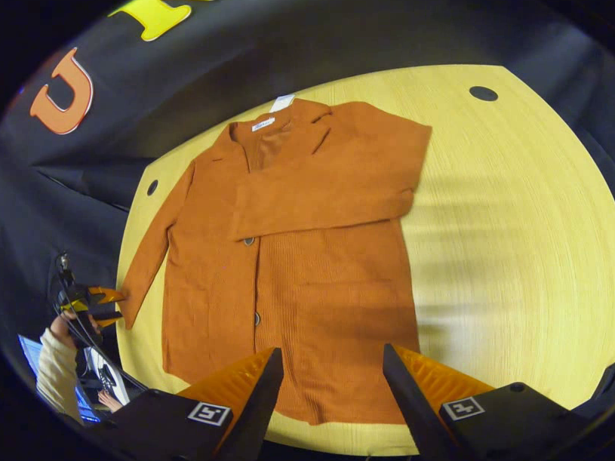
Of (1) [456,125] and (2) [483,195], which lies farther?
(1) [456,125]

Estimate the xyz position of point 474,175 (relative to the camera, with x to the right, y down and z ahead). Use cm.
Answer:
(22.0, -8.8, 26.0)

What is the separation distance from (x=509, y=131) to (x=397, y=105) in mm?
206

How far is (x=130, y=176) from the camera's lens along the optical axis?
0.71 metres

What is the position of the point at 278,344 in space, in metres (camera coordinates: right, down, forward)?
(-0.040, 0.163, 0.275)

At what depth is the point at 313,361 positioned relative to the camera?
0.835ft

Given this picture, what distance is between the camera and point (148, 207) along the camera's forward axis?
1.934 ft

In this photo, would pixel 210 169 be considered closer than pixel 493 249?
No

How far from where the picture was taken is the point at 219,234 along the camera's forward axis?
389mm

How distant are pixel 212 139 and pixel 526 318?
735 millimetres

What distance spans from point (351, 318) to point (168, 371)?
41.5 cm

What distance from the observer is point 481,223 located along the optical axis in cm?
23.7

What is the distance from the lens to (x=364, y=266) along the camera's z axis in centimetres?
27.3

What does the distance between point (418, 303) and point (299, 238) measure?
0.570ft

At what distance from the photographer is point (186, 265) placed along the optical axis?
410 mm

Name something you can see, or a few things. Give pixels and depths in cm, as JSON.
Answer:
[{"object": "orange ribbed cardigan", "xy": [299, 266], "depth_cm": 30.3}, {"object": "yellow wooden table", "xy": [526, 251], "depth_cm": 19.7}]

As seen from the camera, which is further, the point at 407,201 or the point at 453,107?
the point at 453,107

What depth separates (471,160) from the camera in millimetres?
269
